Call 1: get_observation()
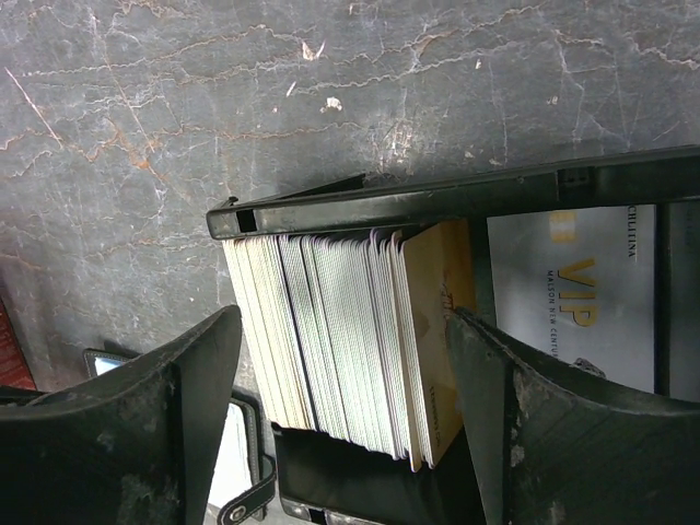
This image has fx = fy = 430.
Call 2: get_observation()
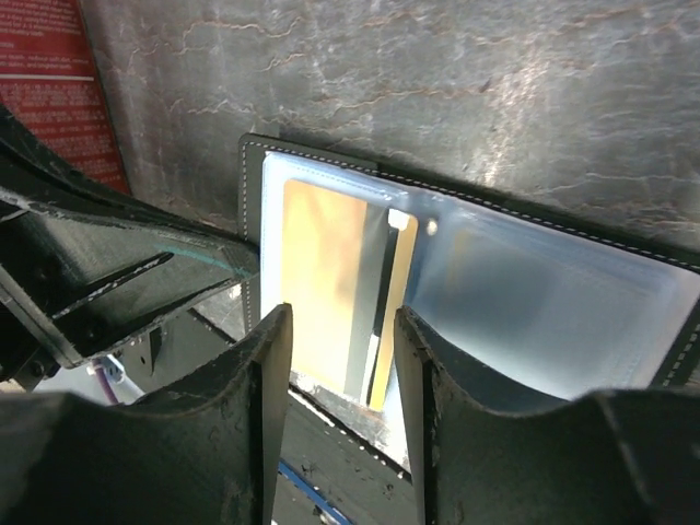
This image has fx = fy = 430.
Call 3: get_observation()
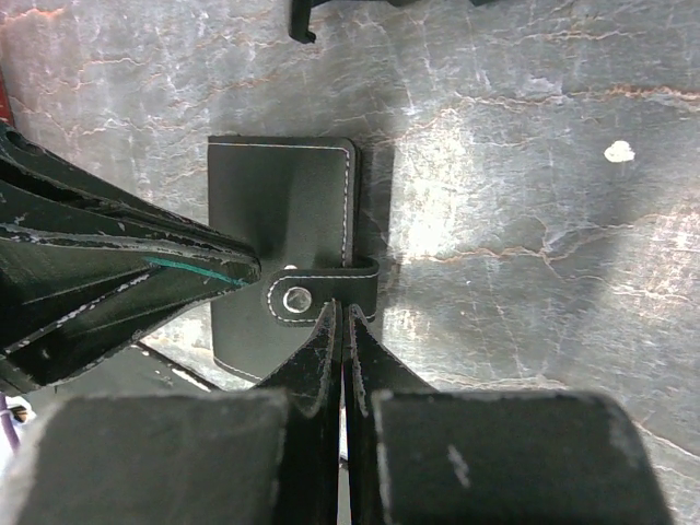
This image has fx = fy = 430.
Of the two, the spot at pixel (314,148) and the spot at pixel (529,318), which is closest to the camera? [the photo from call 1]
the spot at pixel (529,318)
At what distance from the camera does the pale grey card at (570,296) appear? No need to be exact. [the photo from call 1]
about 6 inches
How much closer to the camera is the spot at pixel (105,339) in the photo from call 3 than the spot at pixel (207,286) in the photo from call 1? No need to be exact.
5 inches
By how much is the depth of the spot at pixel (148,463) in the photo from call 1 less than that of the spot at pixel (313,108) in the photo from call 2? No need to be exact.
3 inches
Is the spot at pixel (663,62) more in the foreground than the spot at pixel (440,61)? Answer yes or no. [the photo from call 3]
yes
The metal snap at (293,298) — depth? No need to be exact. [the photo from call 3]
about 6 inches
